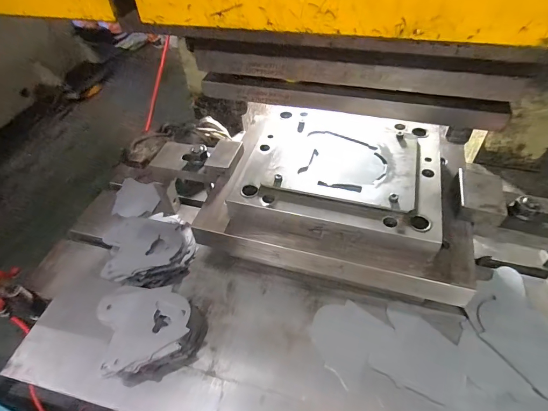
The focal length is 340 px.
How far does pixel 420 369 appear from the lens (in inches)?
21.44

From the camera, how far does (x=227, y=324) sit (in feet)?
1.98

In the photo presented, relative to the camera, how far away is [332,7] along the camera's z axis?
212 millimetres

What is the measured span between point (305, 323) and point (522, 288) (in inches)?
15.71

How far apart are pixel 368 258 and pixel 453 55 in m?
0.31

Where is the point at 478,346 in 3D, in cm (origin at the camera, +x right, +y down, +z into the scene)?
(33.2, 23.0, 56.4)

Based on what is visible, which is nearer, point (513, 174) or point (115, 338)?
point (115, 338)

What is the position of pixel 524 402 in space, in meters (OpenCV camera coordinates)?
(0.364, 0.287, 0.506)

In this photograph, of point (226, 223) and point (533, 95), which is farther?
point (533, 95)

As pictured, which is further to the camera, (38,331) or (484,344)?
(38,331)

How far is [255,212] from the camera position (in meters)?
0.54

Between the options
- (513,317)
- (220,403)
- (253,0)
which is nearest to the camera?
(253,0)

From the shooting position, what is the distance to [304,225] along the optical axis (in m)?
0.53

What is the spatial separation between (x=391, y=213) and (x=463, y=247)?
0.12m

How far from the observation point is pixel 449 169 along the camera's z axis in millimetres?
629

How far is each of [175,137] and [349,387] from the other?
0.70m

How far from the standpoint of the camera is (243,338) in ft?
1.92

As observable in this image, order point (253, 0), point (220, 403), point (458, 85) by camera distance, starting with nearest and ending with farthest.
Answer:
point (253, 0)
point (458, 85)
point (220, 403)

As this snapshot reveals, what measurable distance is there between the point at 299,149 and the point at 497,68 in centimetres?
36.1

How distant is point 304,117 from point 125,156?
0.52m

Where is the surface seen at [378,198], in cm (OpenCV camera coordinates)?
(15.8, -1.0, 52.1)

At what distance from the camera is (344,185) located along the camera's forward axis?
548 millimetres

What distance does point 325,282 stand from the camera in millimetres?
644
